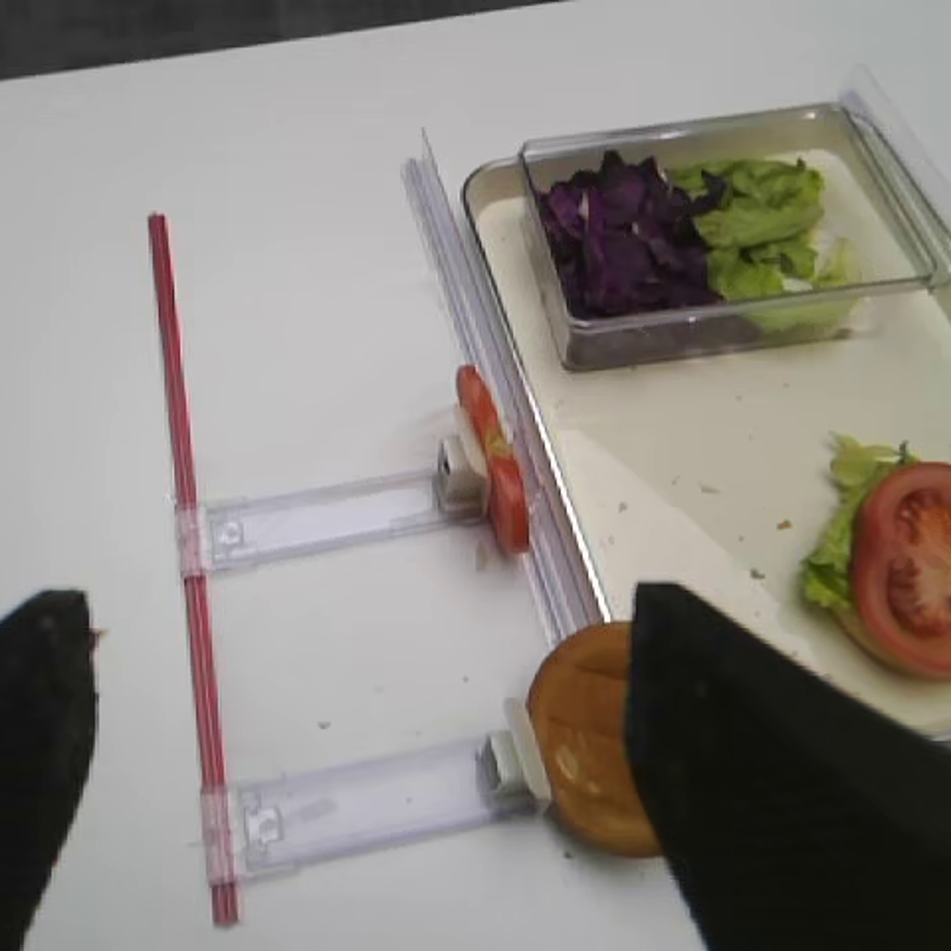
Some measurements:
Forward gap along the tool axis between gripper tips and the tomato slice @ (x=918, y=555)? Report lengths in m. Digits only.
0.273

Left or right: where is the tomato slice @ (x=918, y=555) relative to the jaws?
right

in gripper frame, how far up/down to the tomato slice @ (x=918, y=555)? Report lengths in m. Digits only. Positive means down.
0.138

